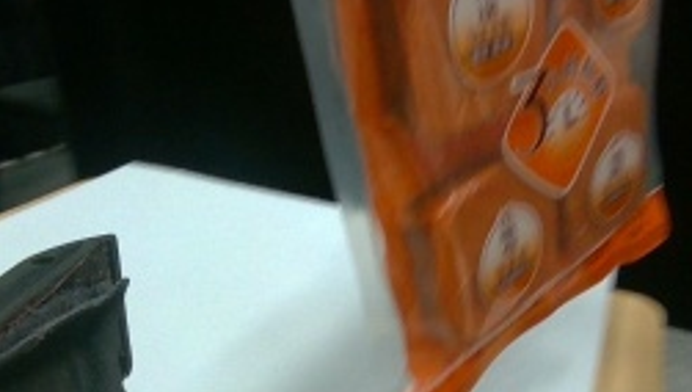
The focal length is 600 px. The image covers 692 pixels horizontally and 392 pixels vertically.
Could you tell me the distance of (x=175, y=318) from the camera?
1.310 ft

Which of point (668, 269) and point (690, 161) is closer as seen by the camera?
point (690, 161)

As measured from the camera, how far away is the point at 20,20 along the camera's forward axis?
5.077 feet

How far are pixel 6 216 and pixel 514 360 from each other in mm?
454

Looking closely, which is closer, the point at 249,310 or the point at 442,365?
the point at 442,365

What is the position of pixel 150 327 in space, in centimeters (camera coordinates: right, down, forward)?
(-12.8, 8.6, 39.0)

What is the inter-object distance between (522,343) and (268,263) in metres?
0.201

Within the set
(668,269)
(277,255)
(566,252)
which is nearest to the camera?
(566,252)

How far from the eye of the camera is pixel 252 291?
0.432m

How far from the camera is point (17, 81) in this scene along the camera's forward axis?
2332mm

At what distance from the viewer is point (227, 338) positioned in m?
0.378

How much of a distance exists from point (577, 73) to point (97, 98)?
1.434 m

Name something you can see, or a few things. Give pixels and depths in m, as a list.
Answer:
- orange bag [505, 158]: 0.223 m

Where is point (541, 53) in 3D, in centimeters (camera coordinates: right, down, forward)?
(7.2, -5.2, 22.2)

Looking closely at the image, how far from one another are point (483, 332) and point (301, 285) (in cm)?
22.4

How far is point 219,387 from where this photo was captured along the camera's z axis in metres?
0.336

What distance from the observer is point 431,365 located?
22.0 cm

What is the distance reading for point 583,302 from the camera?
16.56 inches
